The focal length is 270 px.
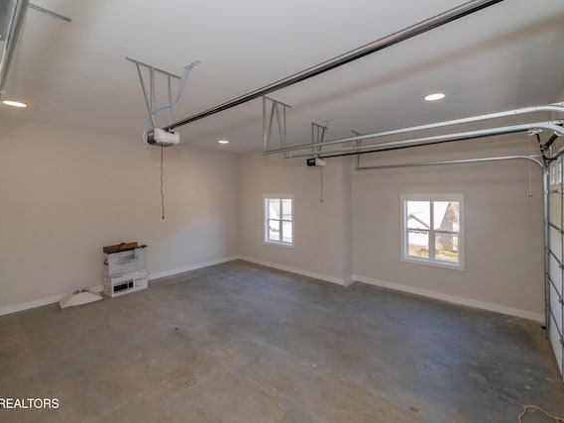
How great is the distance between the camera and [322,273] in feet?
18.2

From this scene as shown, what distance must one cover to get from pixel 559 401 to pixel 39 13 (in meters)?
4.74

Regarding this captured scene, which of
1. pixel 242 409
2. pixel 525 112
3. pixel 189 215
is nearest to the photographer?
pixel 525 112

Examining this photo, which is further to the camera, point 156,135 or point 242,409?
point 156,135

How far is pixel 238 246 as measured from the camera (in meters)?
7.30

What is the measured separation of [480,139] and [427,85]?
198 centimetres

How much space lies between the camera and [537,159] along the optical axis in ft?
10.6

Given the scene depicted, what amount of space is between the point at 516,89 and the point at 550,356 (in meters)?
2.85

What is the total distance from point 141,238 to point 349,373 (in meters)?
4.56

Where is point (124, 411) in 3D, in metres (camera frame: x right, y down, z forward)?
(-1.25, 1.59, 2.16)

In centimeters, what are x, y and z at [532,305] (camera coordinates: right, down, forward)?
(344, 129, 364)

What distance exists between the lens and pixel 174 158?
5.85 meters

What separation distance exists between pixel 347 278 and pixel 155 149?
4677mm

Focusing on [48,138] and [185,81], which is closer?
[185,81]

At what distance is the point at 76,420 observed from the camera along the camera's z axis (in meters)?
2.09

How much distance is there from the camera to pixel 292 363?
2775 millimetres

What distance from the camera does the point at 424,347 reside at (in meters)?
3.04

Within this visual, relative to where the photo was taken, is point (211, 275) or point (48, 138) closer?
point (48, 138)

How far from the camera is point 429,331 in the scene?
3.38 meters

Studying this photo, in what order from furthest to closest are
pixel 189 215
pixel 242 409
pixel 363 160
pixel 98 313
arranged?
pixel 189 215
pixel 363 160
pixel 98 313
pixel 242 409

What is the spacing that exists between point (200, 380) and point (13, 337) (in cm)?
267

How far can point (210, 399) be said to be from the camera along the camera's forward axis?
7.51 ft

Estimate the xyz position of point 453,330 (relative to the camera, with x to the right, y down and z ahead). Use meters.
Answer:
(2.18, 1.52, 3.39)
